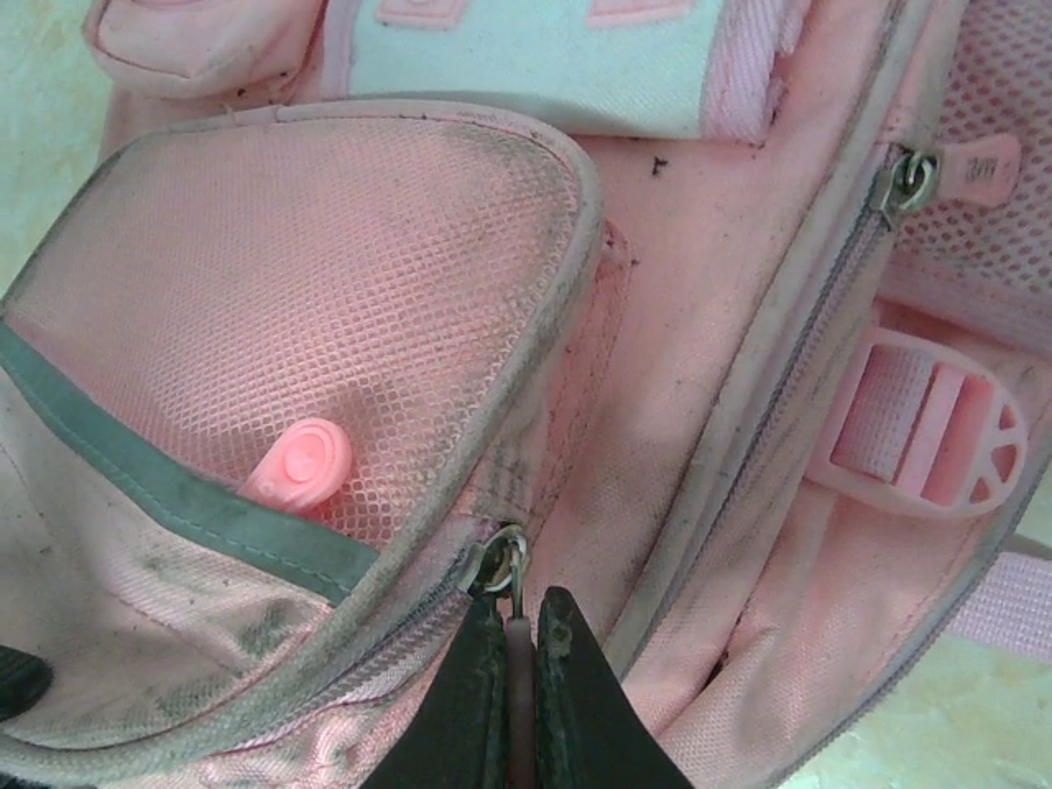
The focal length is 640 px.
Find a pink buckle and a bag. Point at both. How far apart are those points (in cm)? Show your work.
Pink buckle: at (304, 467), depth ≈ 12.2 cm
Bag: at (326, 344), depth ≈ 13.8 cm
Offset in the image plane ≈ 2.5 cm
Depth offset = 13.8 - 12.2 = 1.6 cm
Straight-line distance = √(offset in the image plane² + depth offset²) = √(2.5² + 1.6²) = 3.0 cm
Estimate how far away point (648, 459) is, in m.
0.137
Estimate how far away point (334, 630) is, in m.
0.108
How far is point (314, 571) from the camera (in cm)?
11.4
